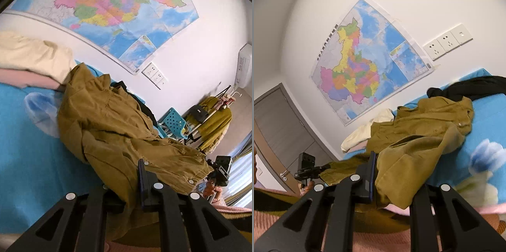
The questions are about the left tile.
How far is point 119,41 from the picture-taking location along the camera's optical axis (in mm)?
453

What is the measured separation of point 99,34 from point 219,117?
1319mm

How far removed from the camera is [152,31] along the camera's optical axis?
45.4cm

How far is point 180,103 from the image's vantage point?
3.536 ft

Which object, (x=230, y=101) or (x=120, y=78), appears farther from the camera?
(x=230, y=101)

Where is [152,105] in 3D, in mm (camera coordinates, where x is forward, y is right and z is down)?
(937, 211, -165)

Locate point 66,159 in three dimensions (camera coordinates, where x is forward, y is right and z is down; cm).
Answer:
(19.0, -10.7, 5.9)

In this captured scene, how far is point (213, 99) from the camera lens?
1.104m

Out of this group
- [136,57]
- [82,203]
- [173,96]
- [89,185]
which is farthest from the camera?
[173,96]

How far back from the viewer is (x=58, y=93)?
0.287 m

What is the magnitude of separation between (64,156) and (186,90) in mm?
1081

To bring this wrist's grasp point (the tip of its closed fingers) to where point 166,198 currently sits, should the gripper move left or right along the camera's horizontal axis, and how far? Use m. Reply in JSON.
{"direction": "right", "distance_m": 0.020}

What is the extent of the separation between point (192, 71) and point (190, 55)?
17.2 centimetres

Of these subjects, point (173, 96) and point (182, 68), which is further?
point (173, 96)

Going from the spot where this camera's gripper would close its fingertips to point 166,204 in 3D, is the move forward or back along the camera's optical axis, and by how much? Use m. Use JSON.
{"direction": "back", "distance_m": 0.071}

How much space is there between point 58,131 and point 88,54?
406 mm

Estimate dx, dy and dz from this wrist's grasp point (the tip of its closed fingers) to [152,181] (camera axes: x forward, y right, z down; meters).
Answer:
(-0.042, 0.015, 0.001)

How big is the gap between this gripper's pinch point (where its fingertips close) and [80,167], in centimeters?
12.1

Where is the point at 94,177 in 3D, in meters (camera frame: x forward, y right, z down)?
(0.208, -0.060, 0.098)

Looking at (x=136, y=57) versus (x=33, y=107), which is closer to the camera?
(x=33, y=107)

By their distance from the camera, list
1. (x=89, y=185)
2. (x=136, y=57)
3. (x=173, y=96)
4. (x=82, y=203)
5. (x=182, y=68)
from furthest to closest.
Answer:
(x=173, y=96), (x=182, y=68), (x=136, y=57), (x=89, y=185), (x=82, y=203)

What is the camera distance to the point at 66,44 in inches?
14.32

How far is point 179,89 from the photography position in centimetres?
91.0

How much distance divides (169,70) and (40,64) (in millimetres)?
735

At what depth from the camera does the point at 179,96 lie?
0.990 meters

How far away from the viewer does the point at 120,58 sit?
0.528 m

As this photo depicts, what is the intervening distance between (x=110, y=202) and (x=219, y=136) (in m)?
1.467
